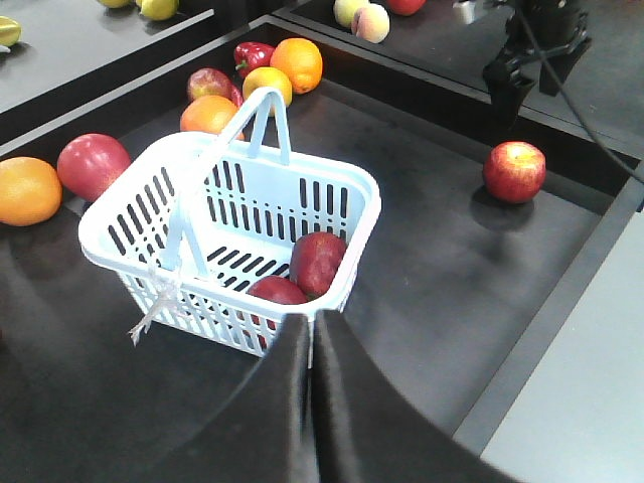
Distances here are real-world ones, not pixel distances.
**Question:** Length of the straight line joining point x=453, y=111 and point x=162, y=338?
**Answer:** I get 549 mm.

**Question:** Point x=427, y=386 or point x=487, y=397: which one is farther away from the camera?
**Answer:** Point x=427, y=386, I'd say.

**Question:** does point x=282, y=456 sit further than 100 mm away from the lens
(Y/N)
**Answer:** N

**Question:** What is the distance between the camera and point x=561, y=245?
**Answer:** Roughly 630 mm.

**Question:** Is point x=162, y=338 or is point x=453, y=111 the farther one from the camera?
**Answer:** That's point x=453, y=111.

